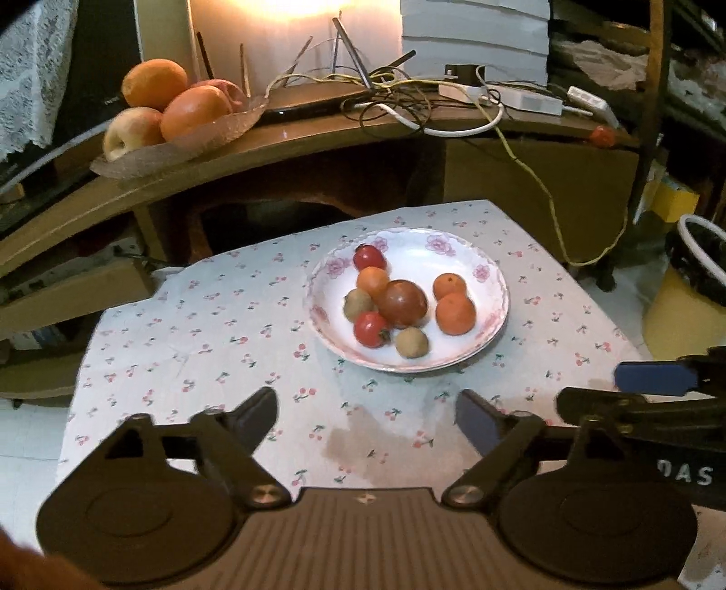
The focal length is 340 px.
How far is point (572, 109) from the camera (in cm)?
48.3
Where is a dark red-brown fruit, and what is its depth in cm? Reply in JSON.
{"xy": [402, 303], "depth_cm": 27.0}
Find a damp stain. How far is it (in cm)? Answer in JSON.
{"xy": [363, 435], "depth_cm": 23.7}
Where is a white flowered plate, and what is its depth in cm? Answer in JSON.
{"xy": [493, 276], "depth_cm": 29.8}
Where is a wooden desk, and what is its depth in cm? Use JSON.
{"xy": [317, 149], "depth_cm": 35.3}
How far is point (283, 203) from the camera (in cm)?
46.4
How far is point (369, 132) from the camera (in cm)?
35.5
